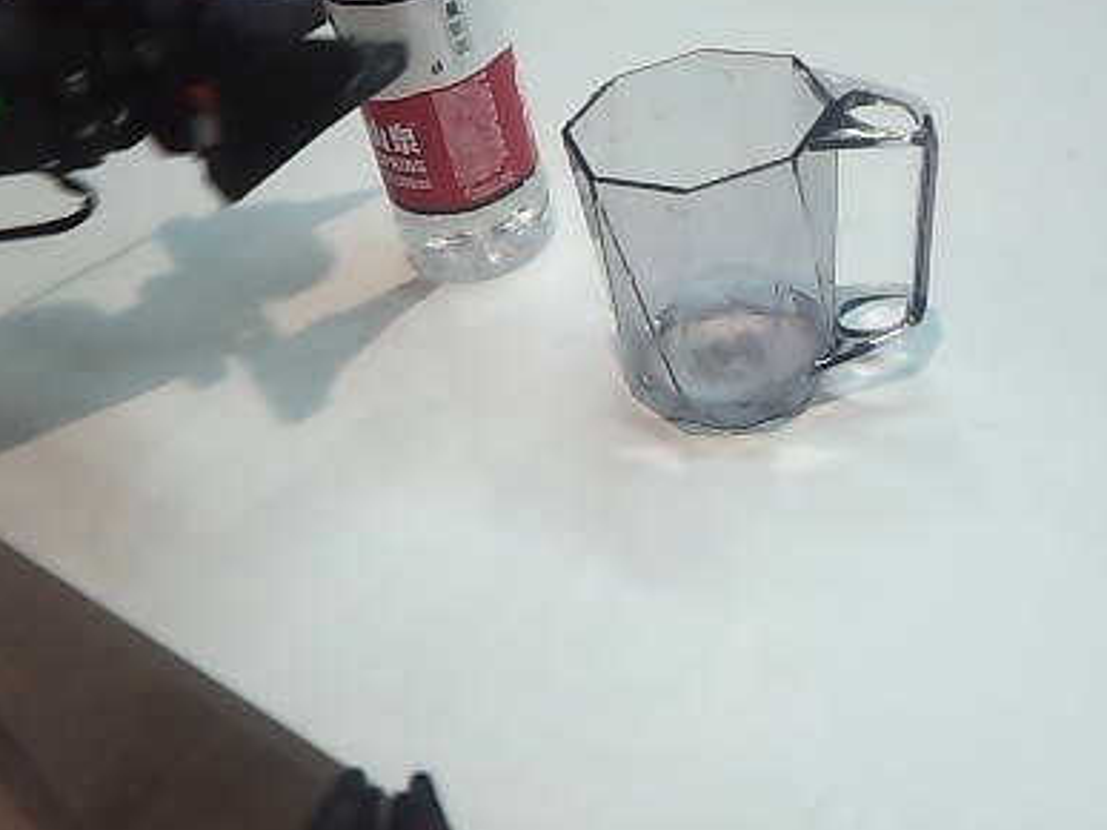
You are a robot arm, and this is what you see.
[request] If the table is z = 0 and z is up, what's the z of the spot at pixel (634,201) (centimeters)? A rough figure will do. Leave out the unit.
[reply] 10
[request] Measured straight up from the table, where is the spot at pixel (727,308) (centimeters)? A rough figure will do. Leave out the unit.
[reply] 5
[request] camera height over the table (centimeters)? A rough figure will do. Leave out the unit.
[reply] 30
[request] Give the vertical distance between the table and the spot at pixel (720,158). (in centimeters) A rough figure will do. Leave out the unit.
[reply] 7
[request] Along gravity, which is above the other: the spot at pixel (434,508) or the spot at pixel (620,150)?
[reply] spot at pixel (620,150)
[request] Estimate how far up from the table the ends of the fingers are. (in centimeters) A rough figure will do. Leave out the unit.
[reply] 22
